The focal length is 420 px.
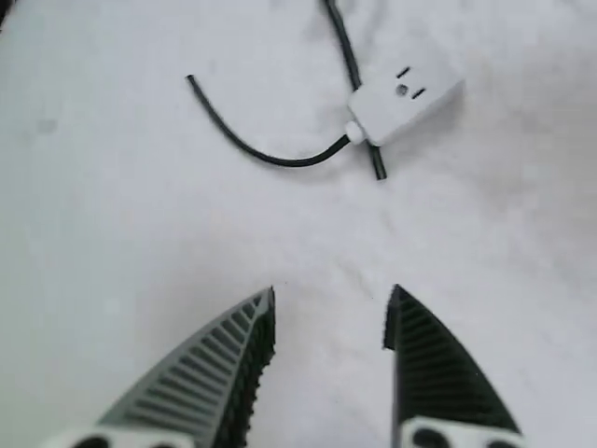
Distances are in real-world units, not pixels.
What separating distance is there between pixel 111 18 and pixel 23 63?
0.095 m

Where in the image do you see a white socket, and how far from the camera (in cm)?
[403, 96], 19.0 cm

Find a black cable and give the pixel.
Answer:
(295, 162)

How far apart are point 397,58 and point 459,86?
3.0cm

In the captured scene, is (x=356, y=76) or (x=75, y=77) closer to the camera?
(x=356, y=76)

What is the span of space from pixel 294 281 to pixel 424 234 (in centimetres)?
7.8

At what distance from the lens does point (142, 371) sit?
300 mm

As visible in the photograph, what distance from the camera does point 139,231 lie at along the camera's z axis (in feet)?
0.942

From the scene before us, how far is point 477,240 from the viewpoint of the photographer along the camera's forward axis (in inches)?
7.94

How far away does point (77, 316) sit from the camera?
0.320 metres

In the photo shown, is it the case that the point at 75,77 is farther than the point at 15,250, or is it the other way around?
the point at 15,250

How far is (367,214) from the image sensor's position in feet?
0.728

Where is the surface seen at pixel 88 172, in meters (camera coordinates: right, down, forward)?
(-0.150, -0.038, 0.302)

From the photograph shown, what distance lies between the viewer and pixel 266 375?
0.845 ft

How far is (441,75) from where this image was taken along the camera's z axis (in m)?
0.182

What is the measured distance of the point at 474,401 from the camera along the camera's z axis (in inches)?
3.24

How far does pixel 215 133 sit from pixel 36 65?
6.73 inches

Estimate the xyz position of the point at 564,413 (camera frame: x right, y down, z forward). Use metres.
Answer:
(0.123, 0.087, 0.194)

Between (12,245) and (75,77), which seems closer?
(75,77)
